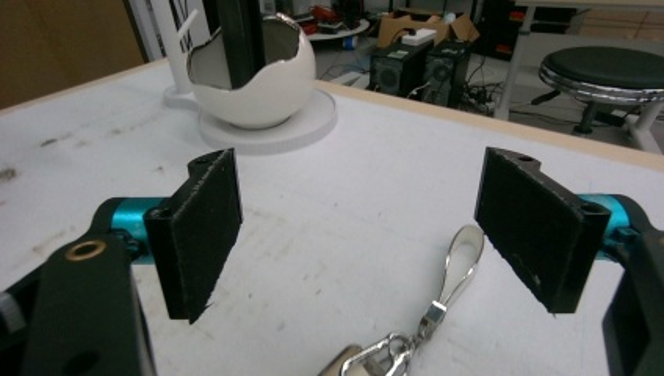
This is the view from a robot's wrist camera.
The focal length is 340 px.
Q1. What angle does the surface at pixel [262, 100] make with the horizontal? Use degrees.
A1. 73°

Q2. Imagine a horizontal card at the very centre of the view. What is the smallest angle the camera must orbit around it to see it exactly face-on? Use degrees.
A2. 52°

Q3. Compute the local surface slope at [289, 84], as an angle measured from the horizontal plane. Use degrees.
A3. 84°

